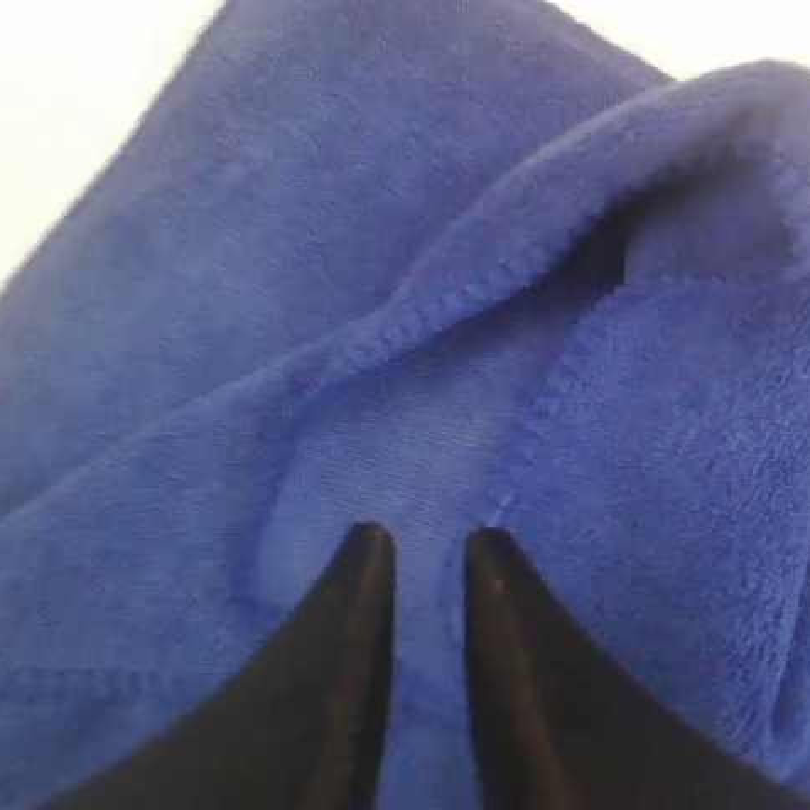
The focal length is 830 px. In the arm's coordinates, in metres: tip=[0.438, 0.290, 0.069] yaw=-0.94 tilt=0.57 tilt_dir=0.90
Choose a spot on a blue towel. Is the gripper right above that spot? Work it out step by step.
Blue towel: at (422, 269)
Spot straight below the gripper: (459, 576)
Error right in the picture ≈ -0.009 m
Error up in the picture ≈ 0.064 m
Picture right, in the arm's axes = (cos(yaw), sin(yaw)) = (cos(-0.94), sin(-0.94)) = (0.590, -0.808)
Picture up, in the arm's axes = (-sin(yaw), cos(yaw)) = (0.808, 0.590)
Move = error right × picture right + error up × picture up = -0.009 × (0.590, -0.808) + 0.064 × (0.808, 0.590) = (0.046, 0.045) m
Goal = tip + move = (0.438, 0.290) + (0.046, 0.045) = (0.484, 0.335) m
Distance to move = √(0.046² + 0.045²) = 0.064 m
Lined up (within 0.02 m)? 0.064 ≥ 0.02, so no
